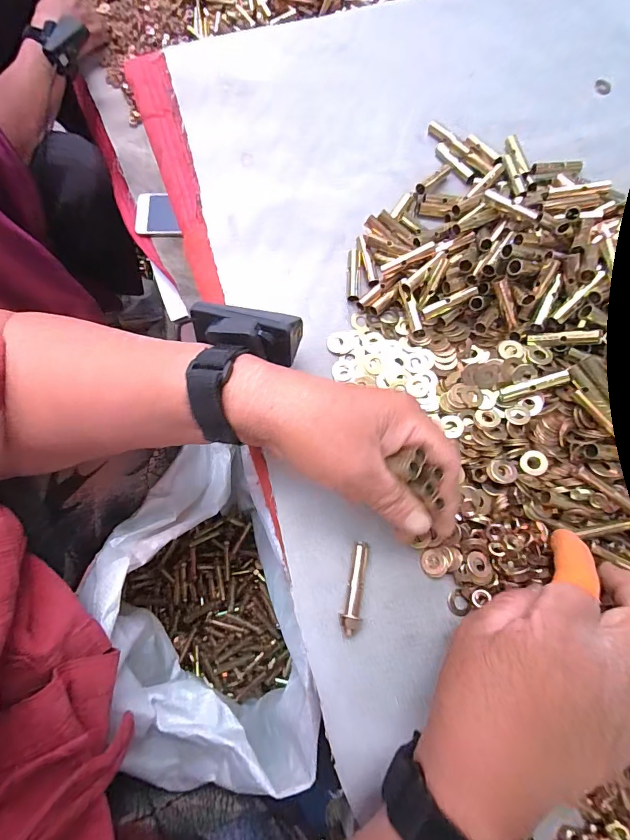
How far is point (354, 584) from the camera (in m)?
0.255
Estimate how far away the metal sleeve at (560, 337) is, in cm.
27.7
